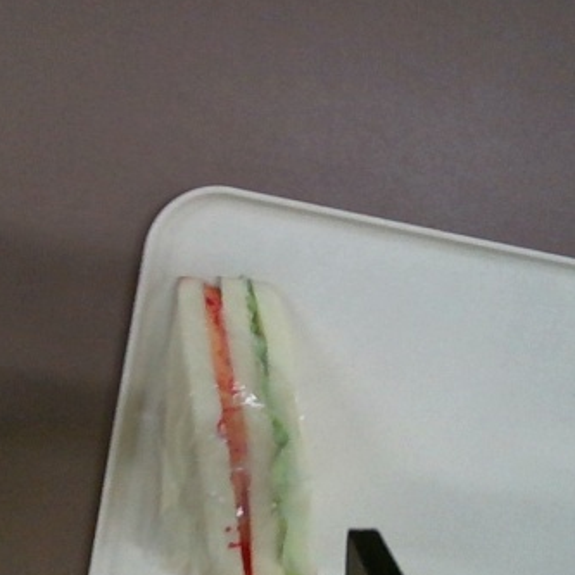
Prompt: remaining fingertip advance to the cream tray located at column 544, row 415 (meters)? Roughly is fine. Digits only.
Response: 0.18

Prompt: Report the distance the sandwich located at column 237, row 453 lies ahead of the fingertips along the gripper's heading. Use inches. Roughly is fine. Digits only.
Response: 5

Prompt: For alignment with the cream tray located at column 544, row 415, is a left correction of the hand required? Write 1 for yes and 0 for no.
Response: 0

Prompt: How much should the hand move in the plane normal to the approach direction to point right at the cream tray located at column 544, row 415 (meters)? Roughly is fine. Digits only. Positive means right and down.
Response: 0.17, 0.03

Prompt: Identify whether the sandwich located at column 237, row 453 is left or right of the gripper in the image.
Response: right

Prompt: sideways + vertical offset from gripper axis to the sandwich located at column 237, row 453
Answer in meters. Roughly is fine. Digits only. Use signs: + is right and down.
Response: 0.01, 0.03

